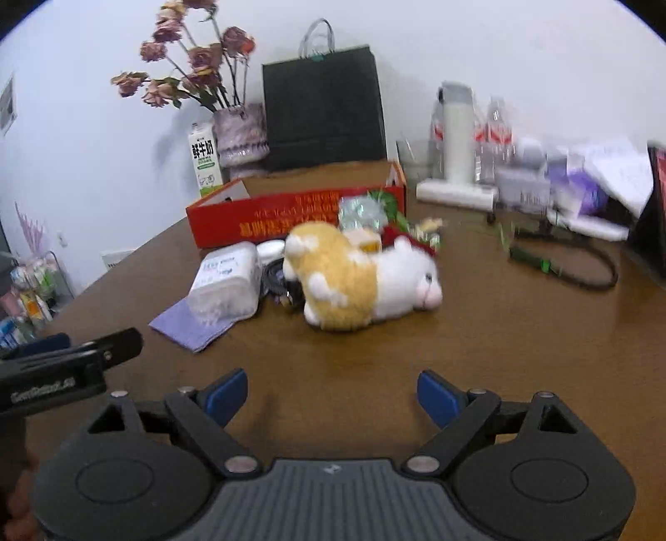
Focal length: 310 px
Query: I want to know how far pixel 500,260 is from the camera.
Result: 331 millimetres
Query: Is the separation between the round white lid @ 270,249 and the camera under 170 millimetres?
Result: no
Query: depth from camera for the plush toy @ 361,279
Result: 226 millimetres
